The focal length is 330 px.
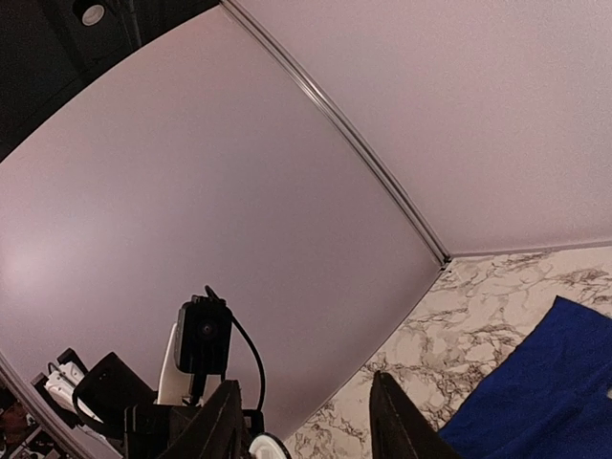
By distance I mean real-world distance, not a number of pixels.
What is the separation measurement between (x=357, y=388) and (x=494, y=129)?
0.561 metres

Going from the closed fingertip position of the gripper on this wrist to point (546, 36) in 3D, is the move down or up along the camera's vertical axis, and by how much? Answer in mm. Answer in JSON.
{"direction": "up", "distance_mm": 309}

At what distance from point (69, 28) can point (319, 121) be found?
267.2 centimetres

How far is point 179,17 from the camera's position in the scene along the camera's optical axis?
95.80 inches

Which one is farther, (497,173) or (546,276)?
(497,173)

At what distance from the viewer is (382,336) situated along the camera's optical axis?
2.447 ft

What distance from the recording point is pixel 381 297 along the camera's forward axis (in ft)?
2.606

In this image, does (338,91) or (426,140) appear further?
(338,91)

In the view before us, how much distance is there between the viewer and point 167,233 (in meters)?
0.678

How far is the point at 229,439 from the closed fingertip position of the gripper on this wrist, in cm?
2.8

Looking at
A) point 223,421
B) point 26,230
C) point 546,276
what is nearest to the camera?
point 223,421

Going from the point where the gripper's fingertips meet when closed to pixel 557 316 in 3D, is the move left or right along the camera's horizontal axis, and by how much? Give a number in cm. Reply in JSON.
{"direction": "right", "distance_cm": 38.4}

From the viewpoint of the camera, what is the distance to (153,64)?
2.343ft

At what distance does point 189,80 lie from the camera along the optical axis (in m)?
0.736

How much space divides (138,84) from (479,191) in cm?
82.3

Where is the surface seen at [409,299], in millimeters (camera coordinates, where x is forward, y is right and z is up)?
(802, 286, -186)

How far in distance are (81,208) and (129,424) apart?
617 mm

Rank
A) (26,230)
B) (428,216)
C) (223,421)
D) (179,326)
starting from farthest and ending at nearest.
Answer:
1. (428,216)
2. (26,230)
3. (179,326)
4. (223,421)

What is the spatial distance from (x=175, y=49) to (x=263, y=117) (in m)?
0.307

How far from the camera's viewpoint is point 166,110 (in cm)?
71.0

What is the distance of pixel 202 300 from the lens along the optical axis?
21.1 centimetres

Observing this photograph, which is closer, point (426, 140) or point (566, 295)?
point (566, 295)

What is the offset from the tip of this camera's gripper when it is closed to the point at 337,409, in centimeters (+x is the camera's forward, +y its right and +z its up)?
(50.1, 7.7, -31.6)

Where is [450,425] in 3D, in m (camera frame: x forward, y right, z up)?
(0.367, 0.211, -0.273)

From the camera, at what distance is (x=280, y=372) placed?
0.700 metres

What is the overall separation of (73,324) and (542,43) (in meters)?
0.990

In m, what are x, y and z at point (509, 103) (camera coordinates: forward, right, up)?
(0.430, 0.339, 0.198)
